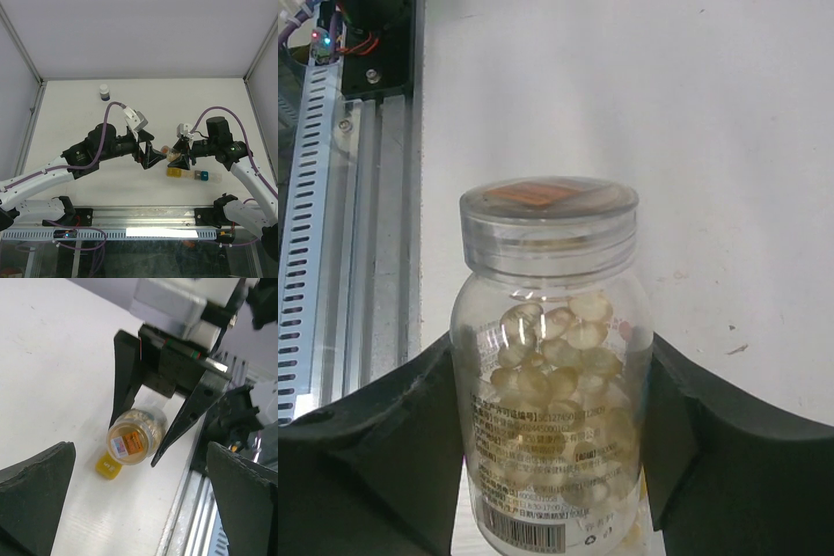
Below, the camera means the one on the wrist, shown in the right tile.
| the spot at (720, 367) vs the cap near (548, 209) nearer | The cap near (548, 209). |
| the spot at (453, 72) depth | 43.5 cm. |
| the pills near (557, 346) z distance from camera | 9.3 cm. |
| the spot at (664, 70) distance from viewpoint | 40.6 cm. |
